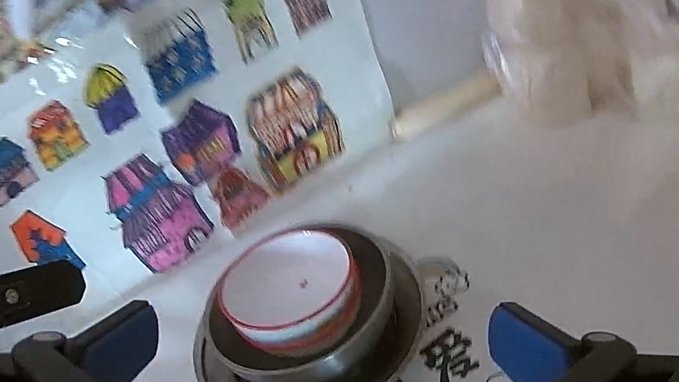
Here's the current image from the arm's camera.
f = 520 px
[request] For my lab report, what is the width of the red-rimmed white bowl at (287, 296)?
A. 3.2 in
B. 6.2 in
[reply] A
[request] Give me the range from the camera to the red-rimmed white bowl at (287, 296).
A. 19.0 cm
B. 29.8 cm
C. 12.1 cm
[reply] B
